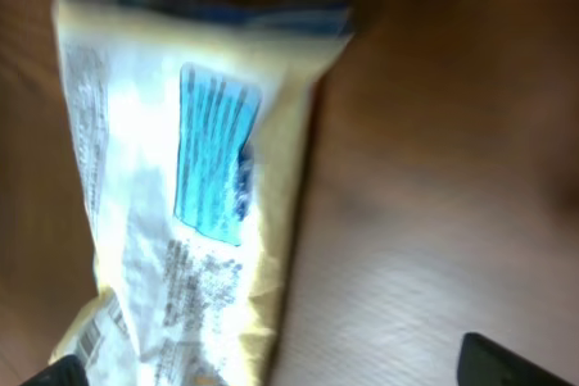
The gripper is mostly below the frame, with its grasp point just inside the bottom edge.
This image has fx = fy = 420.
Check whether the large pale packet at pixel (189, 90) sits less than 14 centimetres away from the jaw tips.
yep

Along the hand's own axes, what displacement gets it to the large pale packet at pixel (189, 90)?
2.4 centimetres left, 5.6 centimetres up, 7.1 centimetres forward

